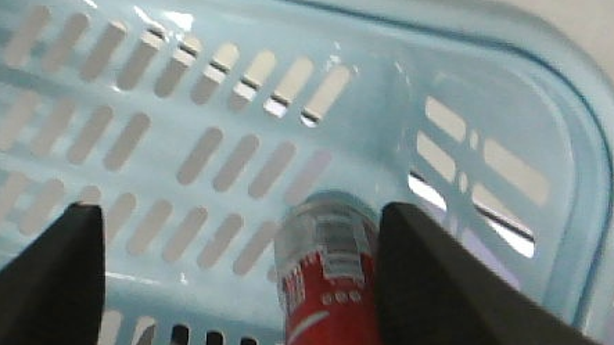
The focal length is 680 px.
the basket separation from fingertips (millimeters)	250
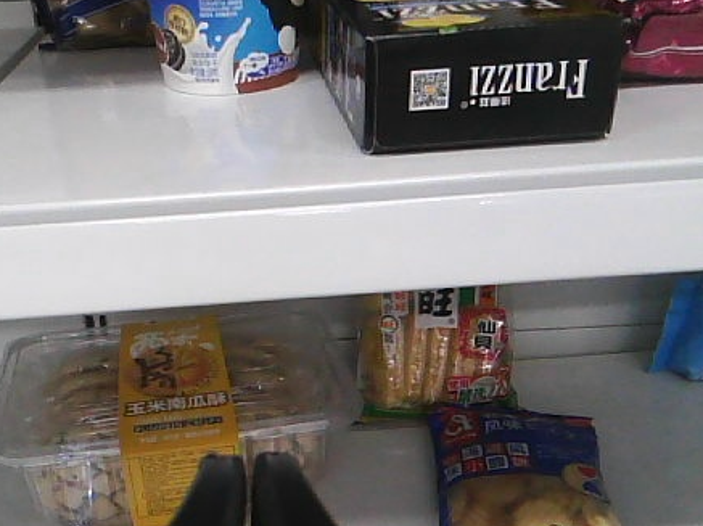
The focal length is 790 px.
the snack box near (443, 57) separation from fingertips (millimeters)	191
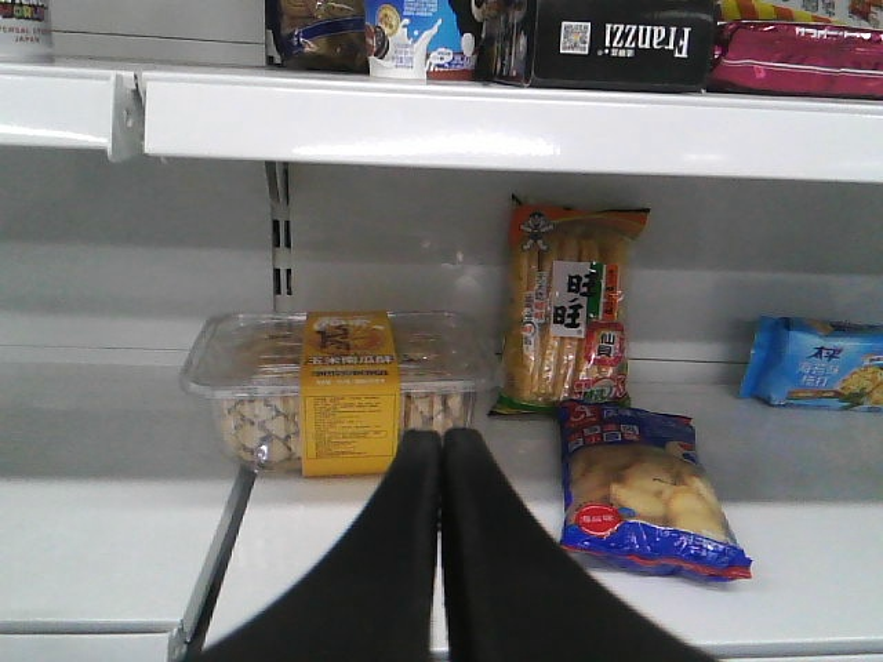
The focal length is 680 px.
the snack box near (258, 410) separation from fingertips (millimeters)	414
